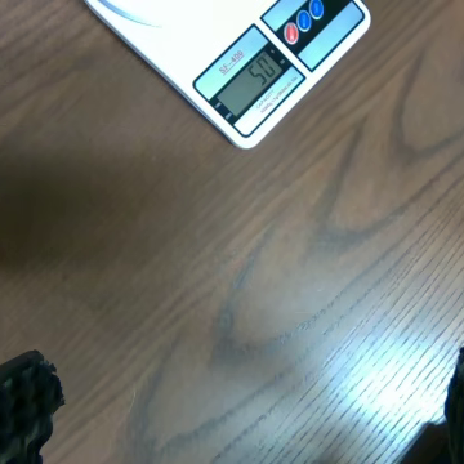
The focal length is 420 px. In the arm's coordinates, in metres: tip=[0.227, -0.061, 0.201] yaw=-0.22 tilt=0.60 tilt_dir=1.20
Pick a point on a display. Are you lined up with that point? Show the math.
Display: at (261, 72)
Where the gripper would land if lowered vertically: (225, 318)
Gap right in the image ~ 0.022 m
Gap up in the image ~ 0.178 m
Image right, in the arm's axes = (cos(yaw), sin(yaw)) = (cos(-0.22), sin(-0.22)) = (0.976, -0.218)
Image up, in the arm's axes = (-sin(yaw), cos(yaw)) = (0.218, 0.976)
Move = gap right * image right + gap up * image up = 0.022 * (0.976, -0.218) + 0.178 * (0.218, 0.976) = (0.060, 0.169) m
Goal = tip + move = (0.227, -0.061) + (0.060, 0.169) = (0.287, 0.108) m
Length of the move = sqrt(0.060**2 + 0.169**2) = 0.179 m
Lined up (within 0.02 m)? 0.179 >= 0.02, so no
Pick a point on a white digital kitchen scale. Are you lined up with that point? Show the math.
White digital kitchen scale: at (244, 52)
Where the gripper would land if lowered vertically: (225, 318)
Gap right in the image ~ 0.009 m
Gap up in the image ~ 0.193 m
Image right, in the arm's axes = (cos(yaw), sin(yaw)) = (cos(-0.22), sin(-0.22)) = (0.976, -0.218)
Image up, in the arm's axes = (-sin(yaw), cos(yaw)) = (0.218, 0.976)
Move = gap right * image right + gap up * image up = 0.009 * (0.976, -0.218) + 0.193 * (0.218, 0.976) = (0.051, 0.186) m
Goal = tip + move = (0.227, -0.061) + (0.051, 0.186) = (0.278, 0.125) m
Length of the move = sqrt(0.051**2 + 0.186**2) = 0.193 m
Lined up (within 0.02 m)? 0.193 >= 0.02, so no
